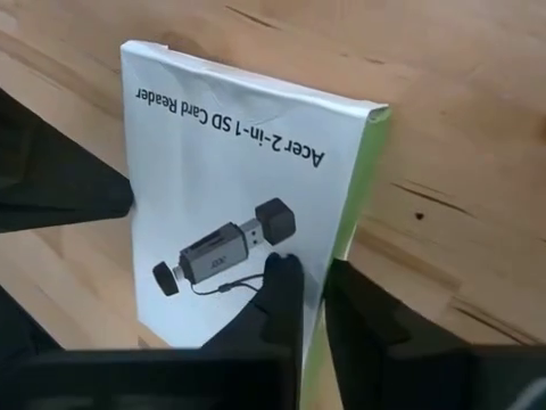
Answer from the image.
Relative to the camera, the surface at <339, 67> sits at a depth of 8.6 cm.
The distance from the surface at <357, 183> to the surface at <402, 98> is 2.1 cm.
The surface at <251, 165> appears at a camera distance of 9.7 cm.
Given the surface at <402, 98> and the surface at <112, 221>, the farther one from the lens is the surface at <112, 221>.
From where the picture was taken, the surface at <357, 183> is about 8.6 cm away.
The range from the camera to the surface at <143, 272> is 14.9 cm.
The surface at <257, 59> appears at a camera distance of 9.8 cm.
As the crow flies, the surface at <251, 165> to the surface at <257, 59> is 2.8 cm.
